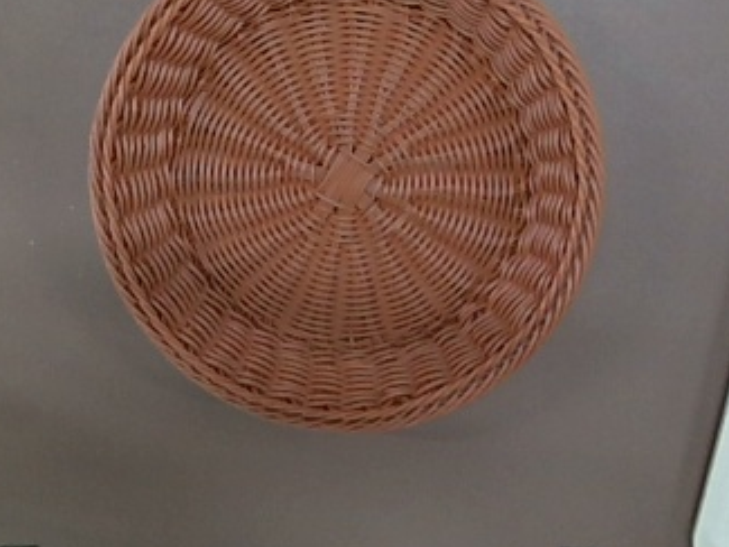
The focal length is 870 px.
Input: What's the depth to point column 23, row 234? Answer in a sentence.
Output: That's 56.8 cm.
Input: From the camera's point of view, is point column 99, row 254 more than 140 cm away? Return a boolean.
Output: False
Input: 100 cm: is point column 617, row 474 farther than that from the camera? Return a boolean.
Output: False
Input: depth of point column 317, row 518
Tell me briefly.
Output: Estimated at 59.7 cm.
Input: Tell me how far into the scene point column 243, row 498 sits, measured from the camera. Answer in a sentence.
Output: It's 59.7 cm away.
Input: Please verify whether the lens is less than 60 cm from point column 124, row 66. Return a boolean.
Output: True
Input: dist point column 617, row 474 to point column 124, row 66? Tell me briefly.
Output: Around 40.6 cm, point to point.
